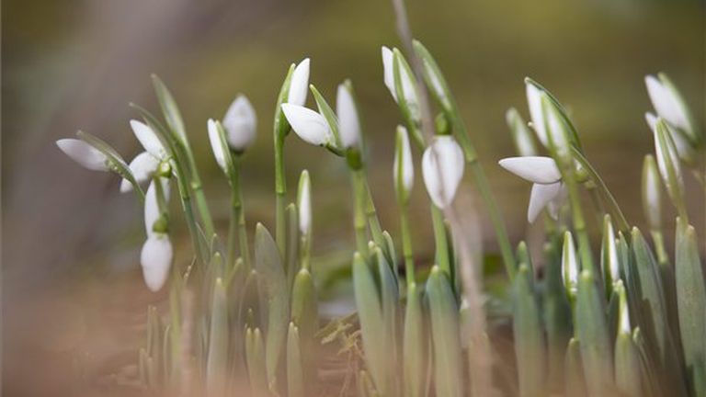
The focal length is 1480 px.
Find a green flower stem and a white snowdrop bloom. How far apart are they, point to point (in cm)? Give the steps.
Green flower stem: pixel (280, 192), depth ≈ 43.7 cm
White snowdrop bloom: pixel (442, 169), depth ≈ 42.4 cm
Difference across the image ≈ 4.7 cm
Depth difference = 43.7 − 42.4 = 1.3 cm
Total distance = √(difference across the image² + depth difference²) = √(4.7² + 1.3²) = 4.9 cm
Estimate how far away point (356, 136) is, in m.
0.43
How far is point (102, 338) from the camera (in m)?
0.46
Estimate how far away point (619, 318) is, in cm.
42.9
